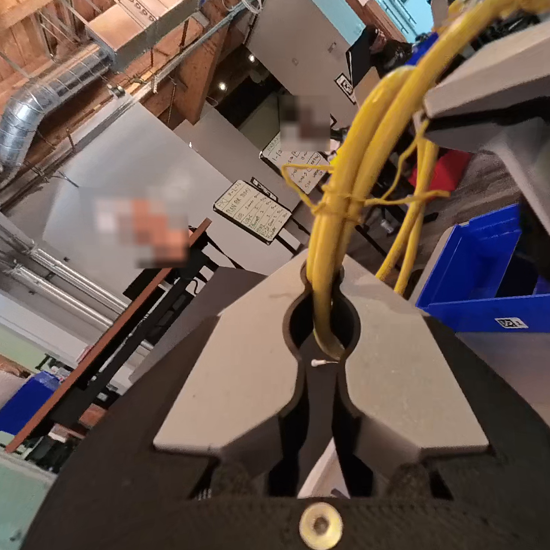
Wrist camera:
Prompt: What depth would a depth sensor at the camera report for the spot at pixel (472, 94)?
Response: Around 78mm.

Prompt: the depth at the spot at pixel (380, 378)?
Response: Around 73mm.

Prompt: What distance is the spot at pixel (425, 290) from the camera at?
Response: Around 614mm.

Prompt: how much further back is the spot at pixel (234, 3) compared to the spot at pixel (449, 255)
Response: Around 4490mm.

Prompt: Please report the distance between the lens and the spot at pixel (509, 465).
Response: Around 53mm.

